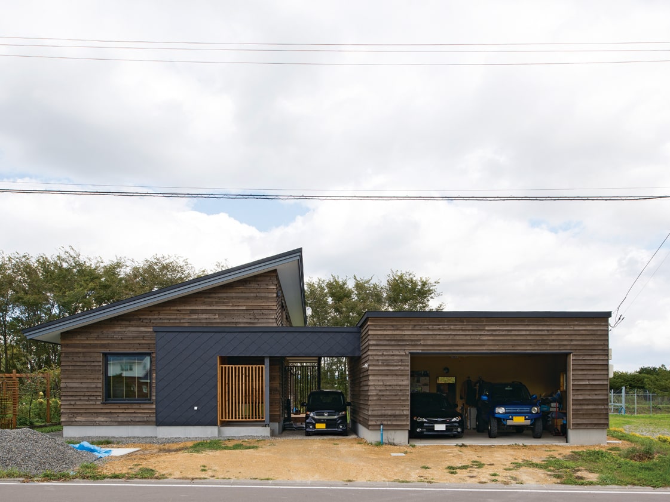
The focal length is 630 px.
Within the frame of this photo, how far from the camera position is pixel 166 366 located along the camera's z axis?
1893 cm

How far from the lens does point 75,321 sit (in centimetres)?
1951

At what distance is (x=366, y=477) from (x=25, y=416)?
17378 mm

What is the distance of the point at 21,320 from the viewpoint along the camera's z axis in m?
34.3

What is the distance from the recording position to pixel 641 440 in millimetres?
16910

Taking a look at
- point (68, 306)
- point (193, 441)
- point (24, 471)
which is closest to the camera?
point (24, 471)

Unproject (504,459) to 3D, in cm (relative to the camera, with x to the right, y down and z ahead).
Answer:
(384, 472, 1427)

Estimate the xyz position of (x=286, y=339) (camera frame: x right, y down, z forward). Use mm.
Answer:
(-1448, 2669, 18948)

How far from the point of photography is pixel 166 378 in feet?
61.9

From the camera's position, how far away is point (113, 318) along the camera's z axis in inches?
789

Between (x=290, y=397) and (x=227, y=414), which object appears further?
(x=290, y=397)

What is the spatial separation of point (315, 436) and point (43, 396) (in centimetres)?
1391

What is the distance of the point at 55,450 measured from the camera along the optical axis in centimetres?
1325

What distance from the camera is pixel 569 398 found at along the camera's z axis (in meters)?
17.3

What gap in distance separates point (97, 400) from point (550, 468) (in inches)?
532

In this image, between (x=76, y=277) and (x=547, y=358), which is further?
(x=76, y=277)

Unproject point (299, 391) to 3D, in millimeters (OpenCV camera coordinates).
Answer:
(-1947, 7770, 34982)

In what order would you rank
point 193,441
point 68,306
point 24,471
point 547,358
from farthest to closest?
point 68,306 → point 547,358 → point 193,441 → point 24,471

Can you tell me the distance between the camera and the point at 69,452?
1347cm

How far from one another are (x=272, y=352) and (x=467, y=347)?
5.73 m

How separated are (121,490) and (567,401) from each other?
1218 centimetres

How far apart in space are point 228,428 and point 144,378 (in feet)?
10.8
